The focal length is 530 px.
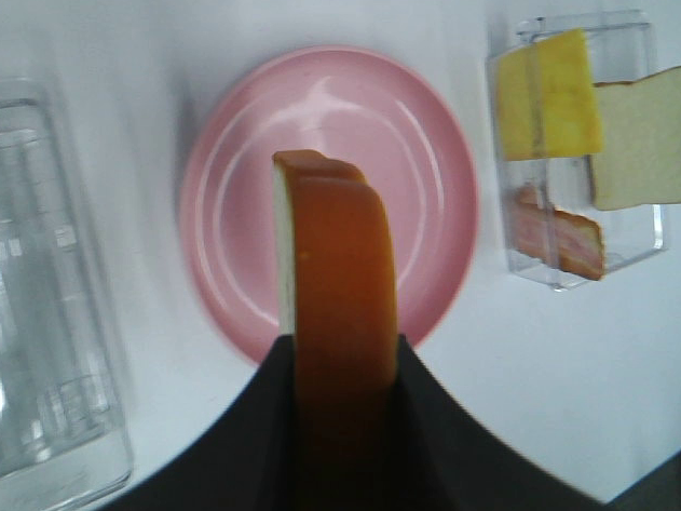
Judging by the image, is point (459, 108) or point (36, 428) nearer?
point (36, 428)

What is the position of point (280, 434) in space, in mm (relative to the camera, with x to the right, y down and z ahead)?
(-10, 28, 86)

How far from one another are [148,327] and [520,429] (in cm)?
32.2

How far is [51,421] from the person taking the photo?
29.3 centimetres

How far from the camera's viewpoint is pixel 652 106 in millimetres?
408

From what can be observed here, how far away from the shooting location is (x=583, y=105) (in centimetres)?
34.2

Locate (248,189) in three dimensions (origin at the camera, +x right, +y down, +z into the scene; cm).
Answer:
(-5.7, -4.1, 32.7)

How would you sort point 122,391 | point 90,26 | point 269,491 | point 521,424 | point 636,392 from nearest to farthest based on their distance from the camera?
point 269,491
point 90,26
point 122,391
point 521,424
point 636,392

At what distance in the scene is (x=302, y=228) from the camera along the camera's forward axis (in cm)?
9.4

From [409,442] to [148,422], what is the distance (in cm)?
26.8

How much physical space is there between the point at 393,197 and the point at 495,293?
130 mm

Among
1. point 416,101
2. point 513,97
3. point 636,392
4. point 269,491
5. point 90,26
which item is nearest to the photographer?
point 269,491

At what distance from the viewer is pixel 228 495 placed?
0.06 m

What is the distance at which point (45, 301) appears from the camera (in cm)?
28.7

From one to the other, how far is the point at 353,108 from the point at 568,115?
14.2 cm

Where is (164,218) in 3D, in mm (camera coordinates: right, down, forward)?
(-103, -22, 311)

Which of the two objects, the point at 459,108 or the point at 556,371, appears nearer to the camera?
the point at 459,108

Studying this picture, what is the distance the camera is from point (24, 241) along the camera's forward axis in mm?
280

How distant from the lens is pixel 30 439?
11.36 inches

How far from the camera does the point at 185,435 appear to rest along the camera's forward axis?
1.077ft

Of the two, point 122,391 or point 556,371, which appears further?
point 556,371

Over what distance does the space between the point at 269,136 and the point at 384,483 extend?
0.27 meters
